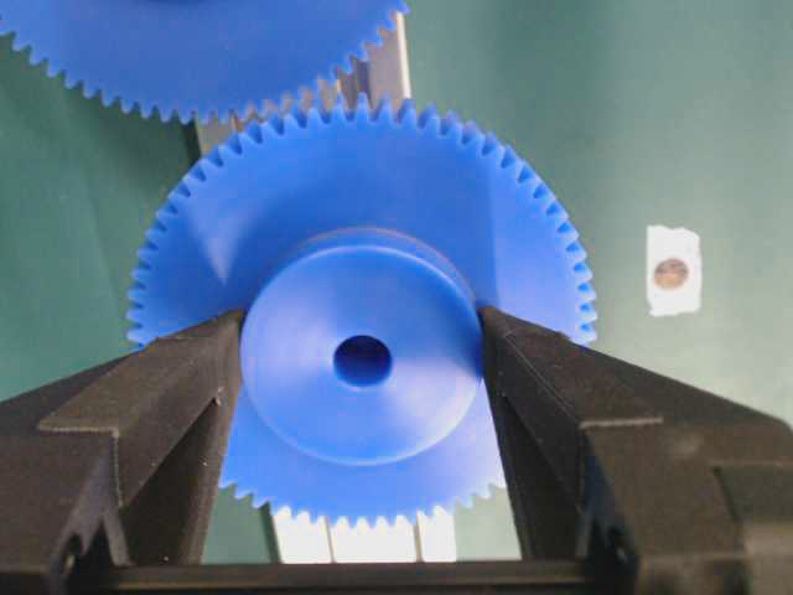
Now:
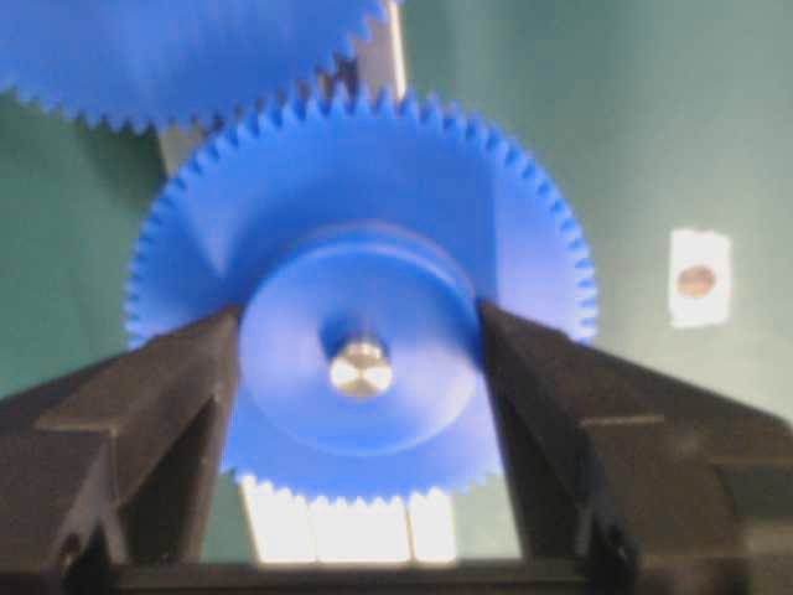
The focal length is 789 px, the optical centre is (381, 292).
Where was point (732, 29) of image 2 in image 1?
[696, 46]
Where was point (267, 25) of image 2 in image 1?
[293, 30]
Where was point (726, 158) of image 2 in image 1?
[695, 161]
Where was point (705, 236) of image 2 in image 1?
[678, 232]
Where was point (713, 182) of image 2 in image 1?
[683, 183]
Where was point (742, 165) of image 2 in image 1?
[709, 167]
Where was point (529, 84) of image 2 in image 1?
[518, 94]
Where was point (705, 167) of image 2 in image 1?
[676, 169]
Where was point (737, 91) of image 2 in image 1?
[703, 101]
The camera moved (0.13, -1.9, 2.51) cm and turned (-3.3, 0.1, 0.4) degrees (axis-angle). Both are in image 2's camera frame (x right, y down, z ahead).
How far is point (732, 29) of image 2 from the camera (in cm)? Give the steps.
Match in image 1: (696, 46)
Lens distortion: small
With the camera's turn undone = (696, 46) rotated by (3.3, -0.1, -0.4) degrees = (699, -7)
Shift in y = -7 - 29 = -36 px
Pixels from centre = -7 - 292 = -299 px
Depth = (focal length * move down - pixels from centre * move ahead) / shift = (789 * (-1.9) - (-299) * 2.51) / (-36) = (-1499.1 - (-750.49)) / (-36) = -748.61 / (-36) = 20.8 cm
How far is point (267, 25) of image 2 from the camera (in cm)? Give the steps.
Match in image 1: (293, 30)
Lens distortion: small
With the camera's turn undone = (293, 30) rotated by (3.3, -0.1, -0.4) degrees = (288, -21)
Shift in y = -21 - 25 = -46 px
Pixels from centre = -21 - 292 = -313 px
Depth = (focal length * move down - pixels from centre * move ahead) / shift = (789 * (-1.9) - (-313) * 2.51) / (-46) = (-1499.1 - (-785.63)) / (-46) = -713.47 / (-46) = 15.5 cm
